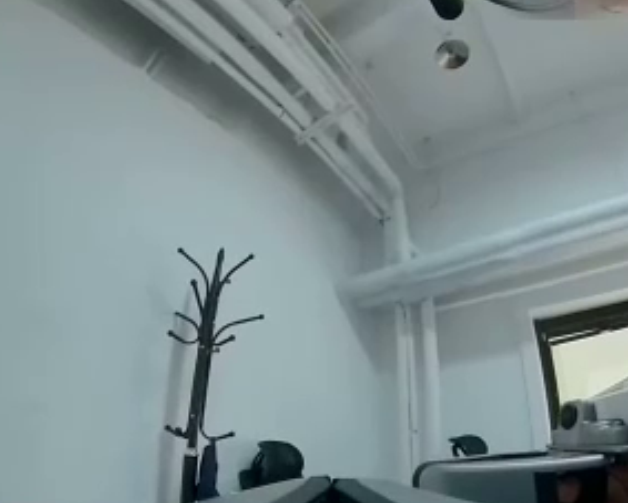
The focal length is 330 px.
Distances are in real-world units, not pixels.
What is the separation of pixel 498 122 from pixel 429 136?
0.583 meters

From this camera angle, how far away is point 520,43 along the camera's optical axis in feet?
6.580

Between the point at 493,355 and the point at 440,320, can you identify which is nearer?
the point at 493,355

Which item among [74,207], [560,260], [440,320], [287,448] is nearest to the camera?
[74,207]

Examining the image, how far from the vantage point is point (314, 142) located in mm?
2142

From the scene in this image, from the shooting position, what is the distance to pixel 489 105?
2429 mm

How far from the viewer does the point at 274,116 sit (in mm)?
2421

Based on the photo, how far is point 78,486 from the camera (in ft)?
2.544

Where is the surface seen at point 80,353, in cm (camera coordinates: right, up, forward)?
(-79.1, -31.3, 97.4)

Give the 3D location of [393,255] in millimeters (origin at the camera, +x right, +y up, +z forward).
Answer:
(585, -23, 2431)

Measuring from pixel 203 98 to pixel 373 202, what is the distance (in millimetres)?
1380

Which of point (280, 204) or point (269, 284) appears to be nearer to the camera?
point (269, 284)

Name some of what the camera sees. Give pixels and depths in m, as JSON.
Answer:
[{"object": "coat stand", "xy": [205, 366], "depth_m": 1.111}]

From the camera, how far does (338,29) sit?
215.1cm

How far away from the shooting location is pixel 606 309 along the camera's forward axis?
1.724 meters

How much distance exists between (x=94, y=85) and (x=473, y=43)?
90.42 inches

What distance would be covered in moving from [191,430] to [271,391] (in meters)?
0.595

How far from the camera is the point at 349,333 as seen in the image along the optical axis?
2238 millimetres
